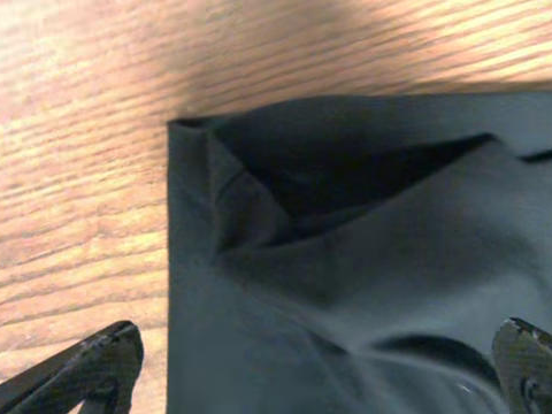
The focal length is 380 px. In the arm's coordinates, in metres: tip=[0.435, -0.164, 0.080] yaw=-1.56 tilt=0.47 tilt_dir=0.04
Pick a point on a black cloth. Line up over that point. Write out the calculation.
Black cloth: pixel (292, 197)
Where the gripper would land: (318, 295)
Offset right in the image ≈ -0.014 m
Offset up in the image ≈ 0.040 m
Image right, in the arm's axes = (cos(yaw), sin(yaw)) = (cos(-1.56), sin(-1.56)) = (0.011, -1.000)
Image up, in the arm's axes = (-sin(yaw), cos(yaw)) = (1.000, 0.011)
Move = offset right × image right + offset up × image up = -0.014 × (0.011, -1.000) + 0.040 × (1.000, 0.011) = (0.040, 0.014) m
New position = tip + move = (0.435, -0.164) + (0.040, 0.014) = (0.475, -0.150) m
Distance to move = √(0.040² + 0.014²) = 0.042 m
Lined up before moving (within 0.02 m)? 0.042 ≥ 0.02, so no
